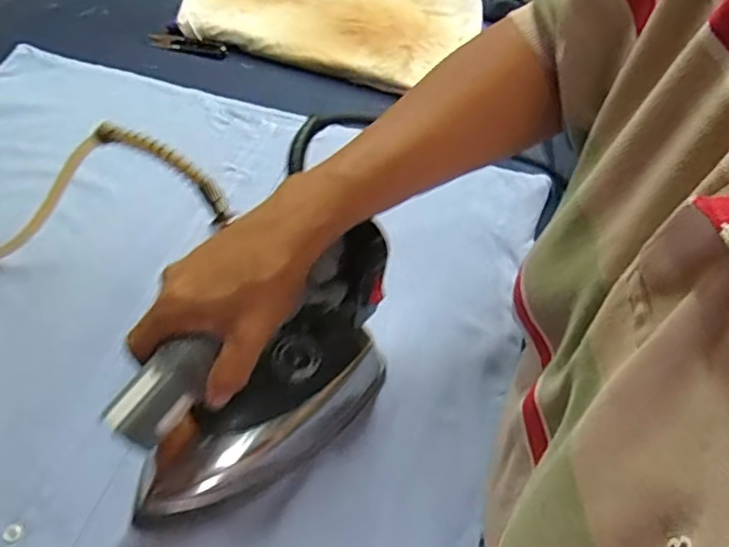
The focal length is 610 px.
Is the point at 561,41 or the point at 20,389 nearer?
the point at 561,41

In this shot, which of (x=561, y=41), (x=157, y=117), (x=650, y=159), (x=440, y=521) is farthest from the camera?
(x=157, y=117)

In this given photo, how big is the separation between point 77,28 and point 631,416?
76.7cm

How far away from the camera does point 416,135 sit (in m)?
0.34

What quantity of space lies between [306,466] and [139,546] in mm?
110

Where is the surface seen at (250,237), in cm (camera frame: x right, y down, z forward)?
(-6.1, -2.0, 32.2)

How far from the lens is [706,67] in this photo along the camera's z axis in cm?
21.3

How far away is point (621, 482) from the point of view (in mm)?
212

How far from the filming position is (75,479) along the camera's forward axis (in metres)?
0.39

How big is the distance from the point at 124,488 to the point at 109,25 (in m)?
0.60

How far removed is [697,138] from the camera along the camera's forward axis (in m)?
0.22

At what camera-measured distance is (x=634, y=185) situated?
0.25m

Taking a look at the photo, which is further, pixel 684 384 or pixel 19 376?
pixel 19 376

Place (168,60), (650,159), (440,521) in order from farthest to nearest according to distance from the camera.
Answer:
(168,60) → (440,521) → (650,159)

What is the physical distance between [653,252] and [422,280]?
0.32 m

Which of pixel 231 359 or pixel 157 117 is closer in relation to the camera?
pixel 231 359

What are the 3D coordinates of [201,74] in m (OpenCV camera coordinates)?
(-0.191, -0.234, 0.702)

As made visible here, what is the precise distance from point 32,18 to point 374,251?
597 mm

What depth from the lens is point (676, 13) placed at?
0.24 m

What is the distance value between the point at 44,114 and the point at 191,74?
16.6 cm

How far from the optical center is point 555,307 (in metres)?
0.31

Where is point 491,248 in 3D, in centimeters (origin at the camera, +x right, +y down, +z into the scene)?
(11.6, -2.3, 55.9)

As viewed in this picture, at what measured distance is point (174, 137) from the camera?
0.62 meters
